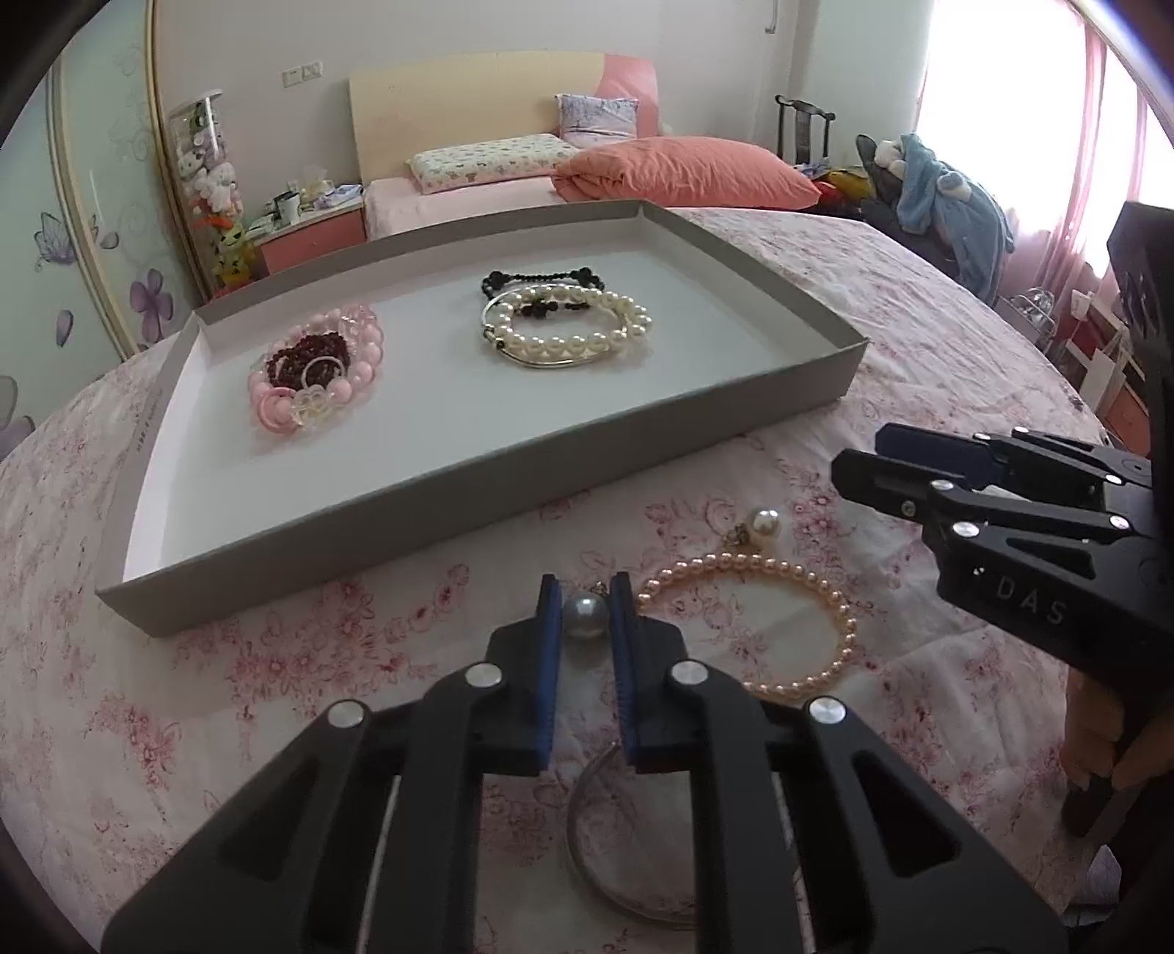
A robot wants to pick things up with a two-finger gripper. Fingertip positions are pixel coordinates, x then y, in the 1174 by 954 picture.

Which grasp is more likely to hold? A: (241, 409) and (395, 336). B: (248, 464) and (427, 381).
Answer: A

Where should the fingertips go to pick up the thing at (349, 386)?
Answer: [[241, 411], [394, 333]]

